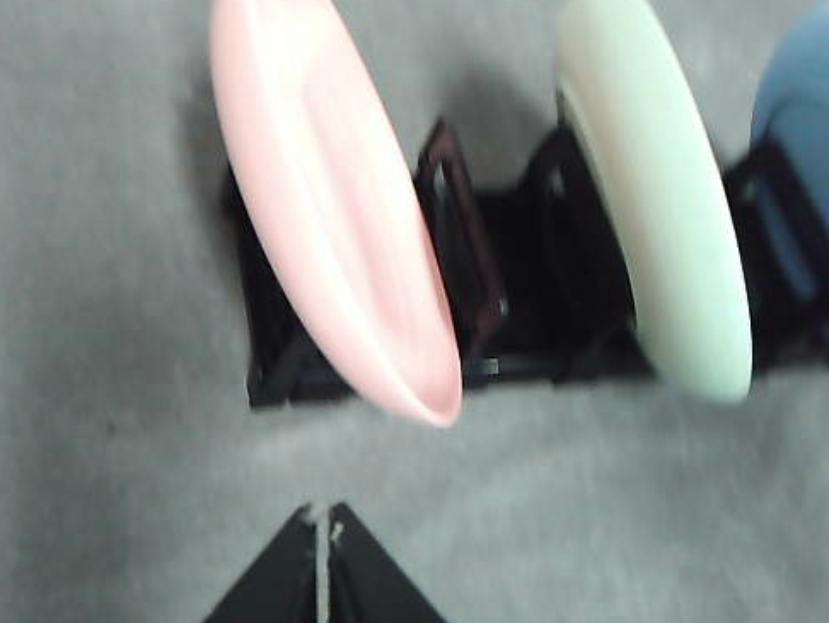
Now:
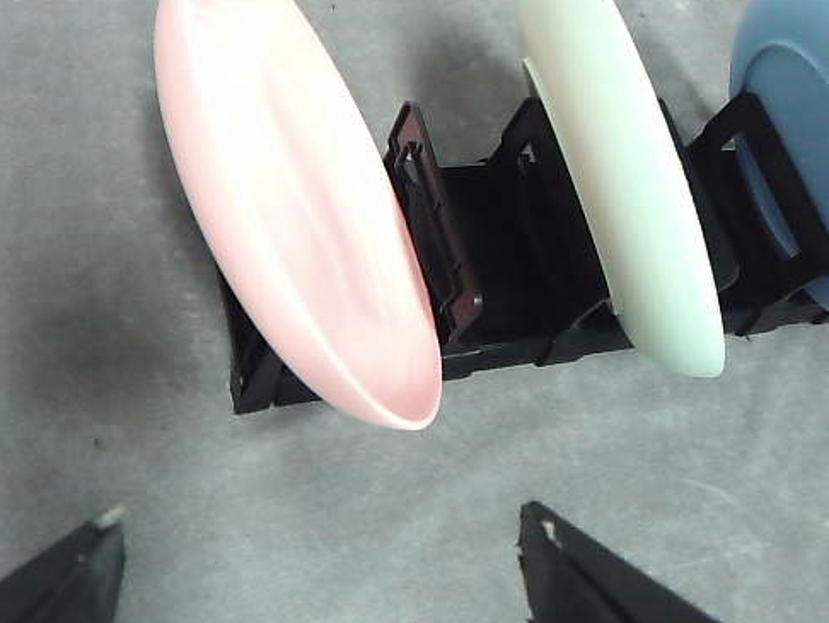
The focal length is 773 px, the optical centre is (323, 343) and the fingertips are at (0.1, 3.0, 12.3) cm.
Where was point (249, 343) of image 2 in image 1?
[269, 342]
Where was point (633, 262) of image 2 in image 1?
[666, 277]
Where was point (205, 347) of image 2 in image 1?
[224, 343]
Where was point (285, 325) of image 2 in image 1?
[327, 311]
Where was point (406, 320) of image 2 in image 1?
[427, 327]
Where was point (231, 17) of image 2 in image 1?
[278, 22]
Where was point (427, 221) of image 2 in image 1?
[454, 234]
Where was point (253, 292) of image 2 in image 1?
[297, 277]
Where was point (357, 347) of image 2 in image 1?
[387, 341]
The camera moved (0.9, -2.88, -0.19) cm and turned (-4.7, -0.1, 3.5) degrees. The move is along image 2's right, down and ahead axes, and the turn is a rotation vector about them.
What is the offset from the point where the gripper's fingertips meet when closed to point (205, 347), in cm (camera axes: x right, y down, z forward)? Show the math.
Match in image 1: (224, 343)
Lens distortion: small
With the camera's turn undone = (224, 343) rotated by (4.7, 0.1, -3.5) degrees = (223, 286)
Shift in y = 286 - 347 = -61 px
Pixels from centre = 286 - 343 = -57 px
Depth = (focal length * move down - pixels from centre * move ahead) / shift = (773 * (-2.88) - (-57) * (-0.19)) / (-61) = (-2226.24 - 10.83) / (-61) = -2237.07 / (-61) = 36.7 cm
Right of the camera = (x - centre x) * depth / focal length = (205 - 323) * 36.7 / 773 = -5.6 cm
Down from the camera = (y - centre y) * depth / focal length = (347 - 343) * 36.7 / 773 = 0.2 cm
From the fingertips = (right, down, depth) - fingertips = (-5.6, 0.2, 36.7) - (0.1, 3.0, 12.3) = (-5.7, -2.8, 24.4) cm
Would closing now pinch that exact spot? no
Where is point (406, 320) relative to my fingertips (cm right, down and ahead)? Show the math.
Match in image 1: (427, 327)
Lens distortion: small
With the camera's turn undone = (427, 327) rotated by (4.7, 0.1, -3.5) degrees = (426, 257)
Shift in y = 257 - 320 = -63 px
Pixels from centre = 257 - 343 = -86 px
Depth = (focal length * move down - pixels from centre * move ahead) / shift = (773 * (-2.88) - (-86) * (-0.19)) / (-63) = (-2226.24 - 16.34) / (-63) = -2242.58 / (-63) = 35.6 cm
Right of the camera = (x - centre x) * depth / focal length = (406 - 323) * 35.6 / 773 = 3.8 cm
Down from the camera = (y - centre y) * depth / focal length = (320 - 343) * 35.6 / 773 = -1.1 cm
From the fingertips = (right, down, depth) - fingertips = (3.8, -1.1, 35.6) - (0.1, 3.0, 12.3) = (3.7, -4.1, 23.3) cm
Would closing now pinch that exact spot? no
